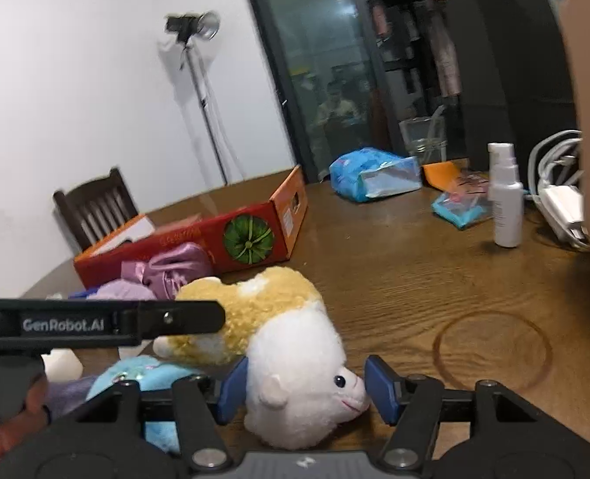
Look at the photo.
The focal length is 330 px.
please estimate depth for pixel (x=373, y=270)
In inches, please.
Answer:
Approximately 11.1 inches
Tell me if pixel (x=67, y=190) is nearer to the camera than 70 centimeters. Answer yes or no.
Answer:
No
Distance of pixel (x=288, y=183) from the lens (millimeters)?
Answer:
Approximately 420 millimeters
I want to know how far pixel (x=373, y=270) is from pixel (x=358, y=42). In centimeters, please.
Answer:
Approximately 192.6 centimeters
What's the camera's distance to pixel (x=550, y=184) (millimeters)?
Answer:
Approximately 258 millimeters
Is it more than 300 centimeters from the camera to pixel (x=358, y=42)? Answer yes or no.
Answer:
No
